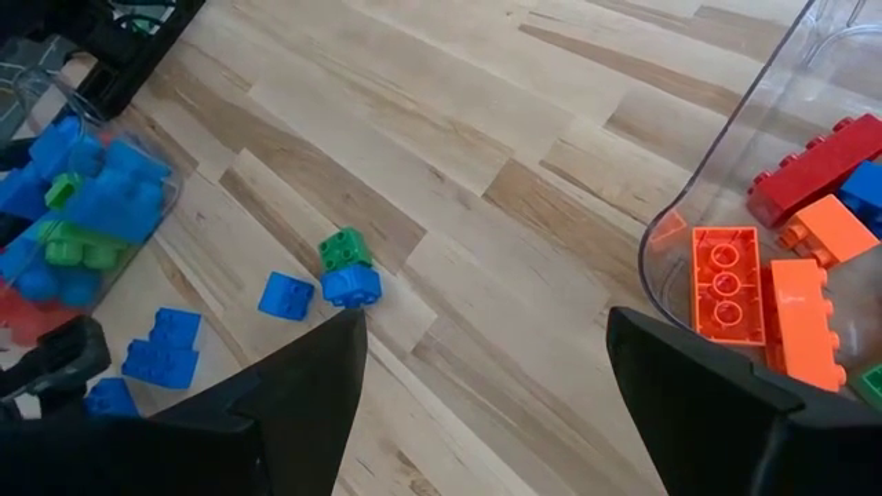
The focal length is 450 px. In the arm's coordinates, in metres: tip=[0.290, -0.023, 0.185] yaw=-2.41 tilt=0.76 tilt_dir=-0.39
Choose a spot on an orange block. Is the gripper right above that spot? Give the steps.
Orange block: pixel (824, 233)
Spot straight below the gripper: (586, 366)
Error right in the picture ≈ 0.128 m
Error up in the picture ≈ 0.062 m
Picture right, in the arm's axes = (cos(yaw), sin(yaw)) = (cos(-2.41), sin(-2.41)) = (-0.744, -0.668)
Picture up, in the arm's axes = (-sin(yaw), cos(yaw)) = (0.668, -0.744)
Move = error right · picture right + error up · picture up = 0.128 · (-0.744, -0.668) + 0.062 · (0.668, -0.744) = (-0.054, -0.132) m
New position = tip + move = (0.290, -0.023) + (-0.054, -0.132) = (0.236, -0.155) m
Distance to move = √((-0.054)² + (-0.132)²) = 0.143 m
Lined up (within 0.02 m)? 0.143 ≥ 0.02, so no
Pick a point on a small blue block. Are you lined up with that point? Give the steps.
Small blue block: pixel (285, 298)
Spot straight below the gripper: (586, 366)
Error right in the picture ≈ -0.217 m
Error up in the picture ≈ 0.051 m
Picture right, in the arm's axes = (cos(yaw), sin(yaw)) = (cos(-2.41), sin(-2.41)) = (-0.744, -0.668)
Picture up, in the arm's axes = (-sin(yaw), cos(yaw)) = (0.668, -0.744)
Move = error right · picture right + error up · picture up = -0.217 · (-0.744, -0.668) + 0.051 · (0.668, -0.744) = (0.196, 0.107) m
New position = tip + move = (0.290, -0.023) + (0.196, 0.107) = (0.486, 0.084) m
Distance to move = √(0.196² + 0.107²) = 0.223 m
Lined up (within 0.02 m)? 0.223 ≥ 0.02, so no
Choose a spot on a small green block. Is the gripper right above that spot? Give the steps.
Small green block: pixel (345, 250)
Spot straight below the gripper: (586, 366)
Error right in the picture ≈ -0.170 m
Error up in the picture ≈ 0.088 m
Picture right, in the arm's axes = (cos(yaw), sin(yaw)) = (cos(-2.41), sin(-2.41)) = (-0.744, -0.668)
Picture up, in the arm's axes = (-sin(yaw), cos(yaw)) = (0.668, -0.744)
Move = error right · picture right + error up · picture up = -0.170 · (-0.744, -0.668) + 0.088 · (0.668, -0.744) = (0.185, 0.048) m
New position = tip + move = (0.290, -0.023) + (0.185, 0.048) = (0.475, 0.025) m
Distance to move = √(0.185² + 0.048²) = 0.191 m
Lined up (within 0.02 m)? 0.191 ≥ 0.02, so no
